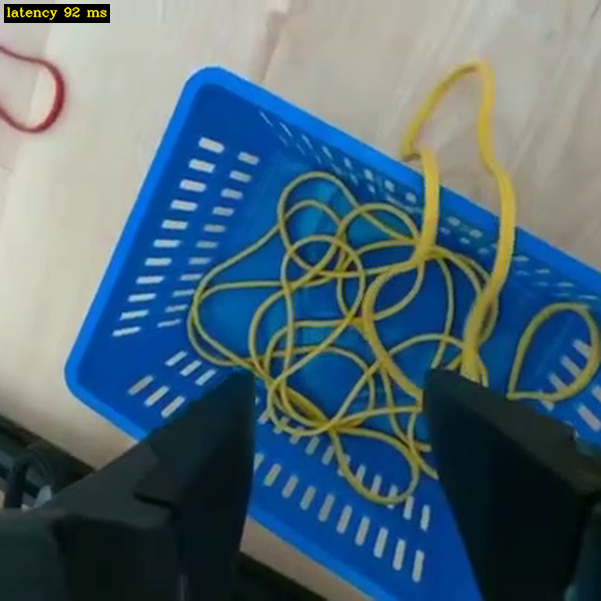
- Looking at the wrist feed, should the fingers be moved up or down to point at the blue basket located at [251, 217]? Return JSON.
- {"estimate": "up"}
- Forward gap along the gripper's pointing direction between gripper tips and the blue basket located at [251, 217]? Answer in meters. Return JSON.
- {"estimate_m": 0.111}
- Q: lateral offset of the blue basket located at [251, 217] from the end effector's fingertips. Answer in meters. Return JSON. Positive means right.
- {"right_m": -0.024}
